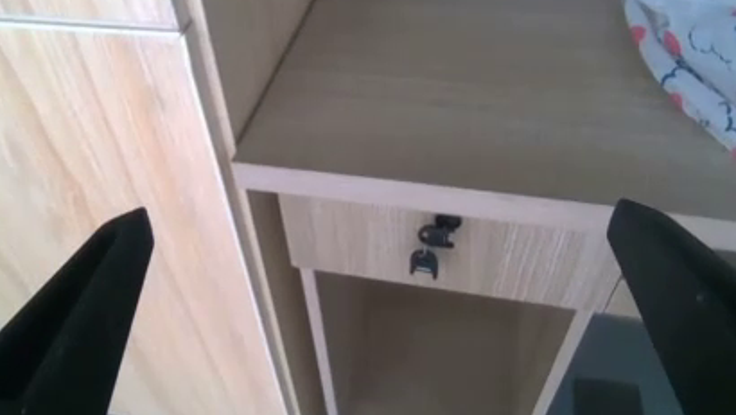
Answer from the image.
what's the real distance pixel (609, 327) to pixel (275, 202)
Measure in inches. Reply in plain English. Looks like 33.1 inches.
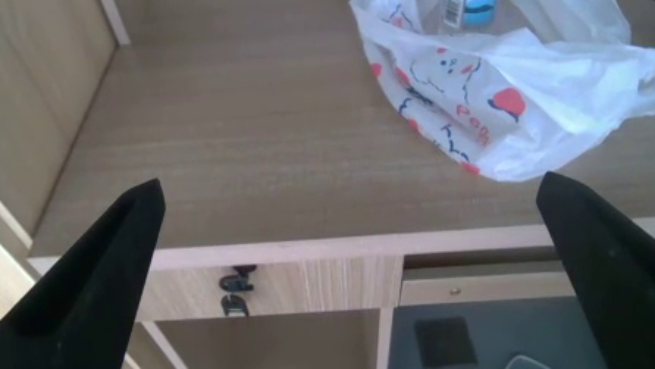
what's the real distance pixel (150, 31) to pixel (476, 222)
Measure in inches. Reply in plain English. Looks like 18.3 inches.
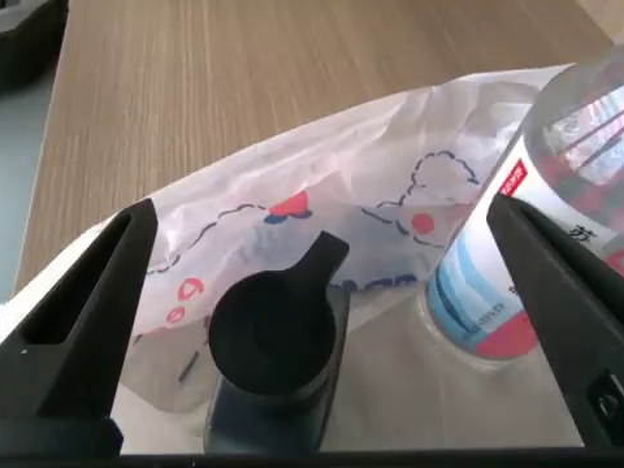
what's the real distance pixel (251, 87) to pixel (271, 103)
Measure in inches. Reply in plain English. Looks like 1.0 inches.
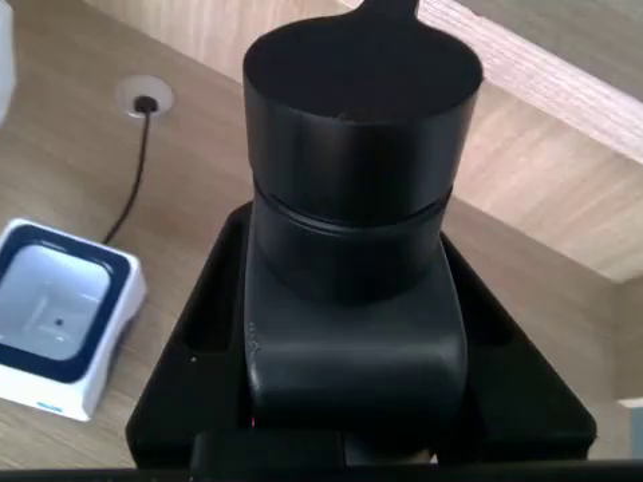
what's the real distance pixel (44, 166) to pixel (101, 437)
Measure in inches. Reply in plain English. Looks like 9.6 inches.
